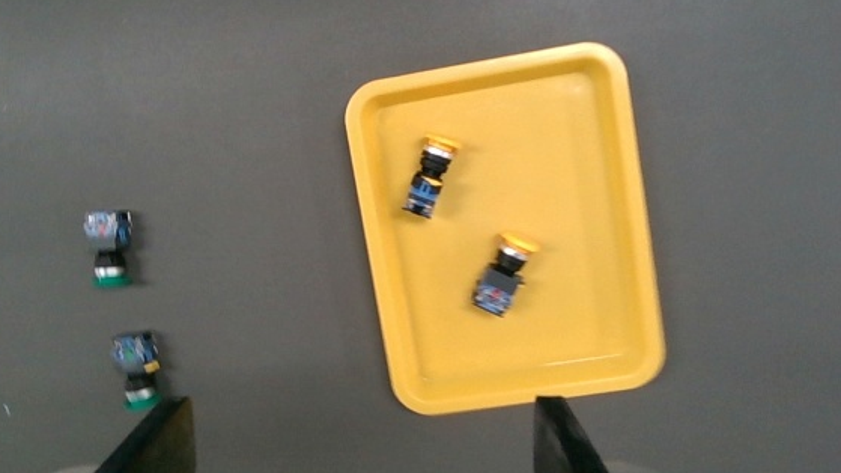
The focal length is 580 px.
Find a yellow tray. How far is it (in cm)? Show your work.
Location: (545, 167)
Edge pixels: (481, 62), (530, 399)
Size in the image = √((530 − 481)² + (399 − 62)²) = 341 px
Real size ≈ 33.0 cm
Distance from the camera = focal length × real size ÷ size in the image = 580 × 33.0 ÷ 341 = 56.1 cm
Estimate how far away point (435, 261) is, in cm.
59.6
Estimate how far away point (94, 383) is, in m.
0.65
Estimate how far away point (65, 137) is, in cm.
62.3
